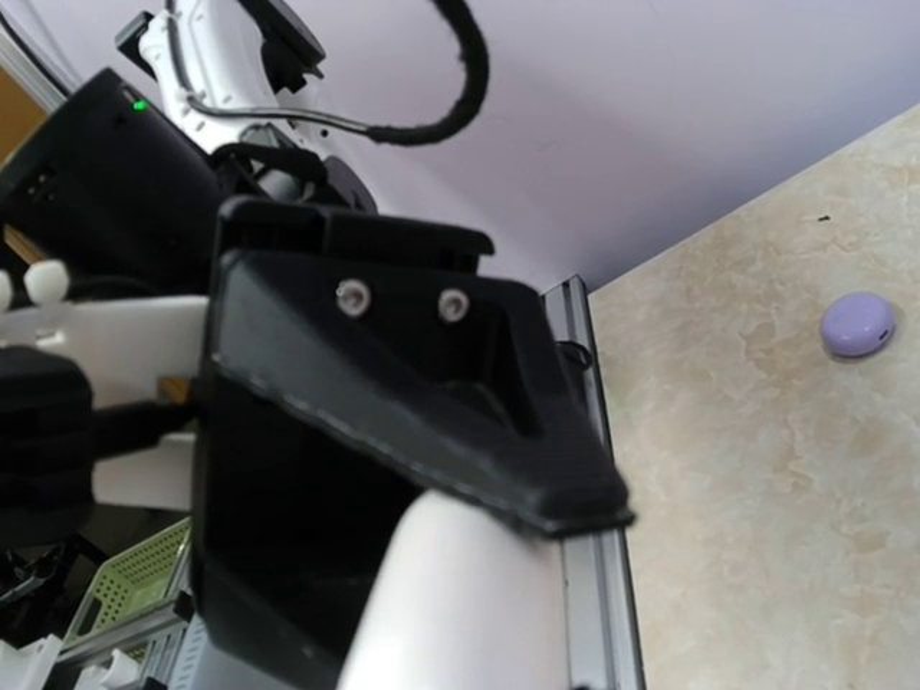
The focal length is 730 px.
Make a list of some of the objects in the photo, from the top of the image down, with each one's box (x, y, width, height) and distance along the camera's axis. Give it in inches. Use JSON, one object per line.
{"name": "purple earbud case", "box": [821, 292, 75, 66], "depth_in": 17.2}
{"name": "green plastic basket", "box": [65, 519, 125, 125], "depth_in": 46.8}

